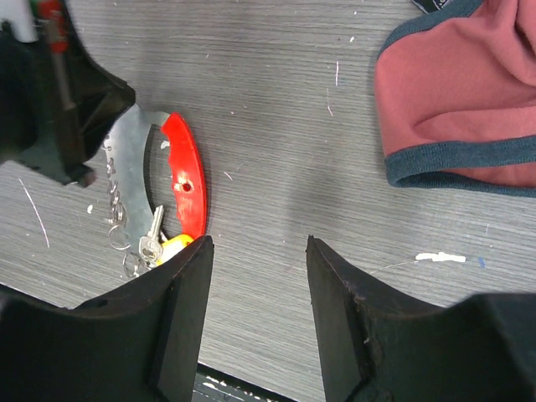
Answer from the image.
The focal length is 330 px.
Horizontally in the image, which side of the curved red plastic grip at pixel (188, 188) is the gripper on?
A) right B) left
Answer: A
Should the gripper move to the right or to the left in order to line up with the dull red cloth at pixel (455, 84)?
A) right B) left
Answer: A
To land on the curved red plastic grip, should the dull red cloth at pixel (455, 84) move up or down on screen?
A) down B) up
Answer: A
Would the fingertips end up beyond the dull red cloth at pixel (455, 84) if the gripper moved forward exactly 0.17 meters?
A) No B) Yes
Answer: B
